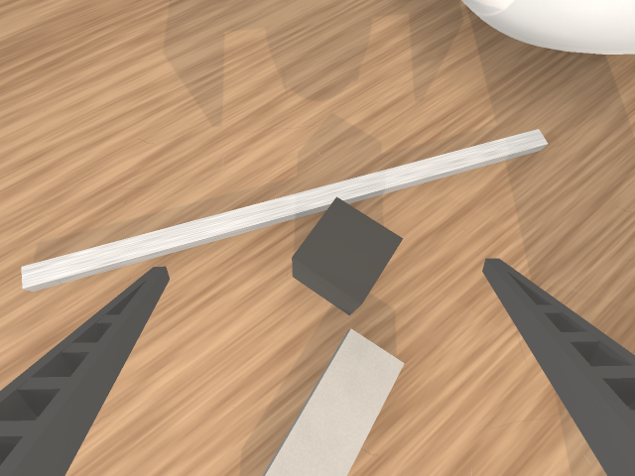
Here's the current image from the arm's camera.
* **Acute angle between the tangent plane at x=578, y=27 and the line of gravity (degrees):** 35
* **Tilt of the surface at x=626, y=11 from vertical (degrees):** 15
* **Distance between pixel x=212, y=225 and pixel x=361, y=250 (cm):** 7.0
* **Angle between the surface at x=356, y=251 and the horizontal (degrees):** 0
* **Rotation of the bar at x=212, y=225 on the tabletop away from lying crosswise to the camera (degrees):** 18
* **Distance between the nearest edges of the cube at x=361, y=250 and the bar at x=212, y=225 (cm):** 0.8
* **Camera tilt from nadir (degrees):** 20
